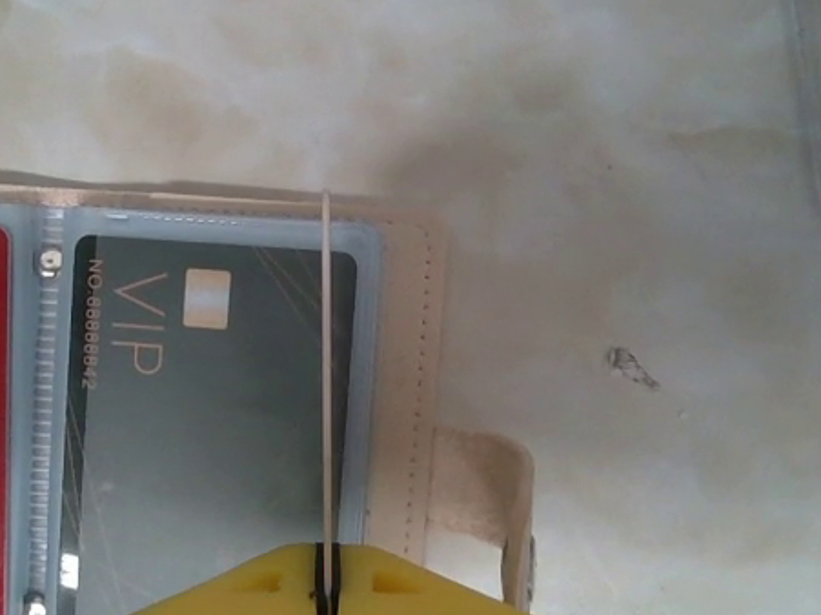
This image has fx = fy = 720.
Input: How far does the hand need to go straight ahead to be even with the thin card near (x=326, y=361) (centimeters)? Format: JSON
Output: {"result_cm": 5.0}
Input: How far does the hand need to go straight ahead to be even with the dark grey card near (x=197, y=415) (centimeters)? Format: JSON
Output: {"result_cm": 4.7}
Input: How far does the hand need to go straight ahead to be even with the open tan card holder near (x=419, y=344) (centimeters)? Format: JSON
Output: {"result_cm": 5.5}
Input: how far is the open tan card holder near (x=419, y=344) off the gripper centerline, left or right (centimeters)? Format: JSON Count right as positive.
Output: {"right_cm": 1.8}
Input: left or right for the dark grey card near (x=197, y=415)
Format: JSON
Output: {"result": "left"}
